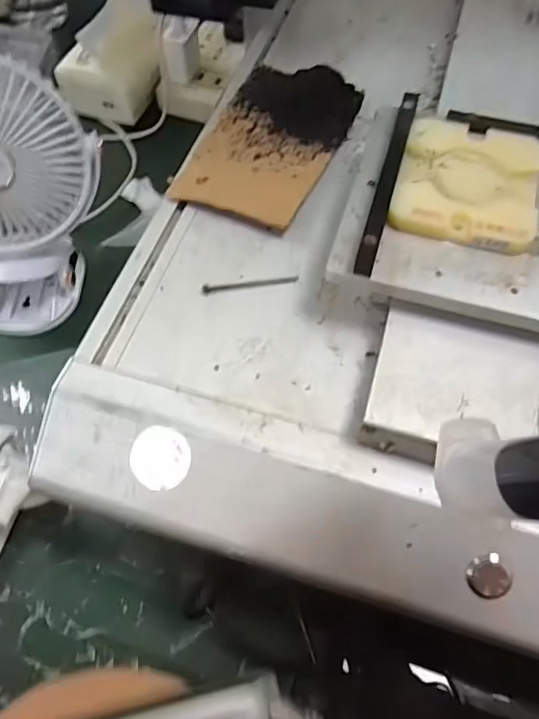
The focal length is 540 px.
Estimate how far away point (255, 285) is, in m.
0.333
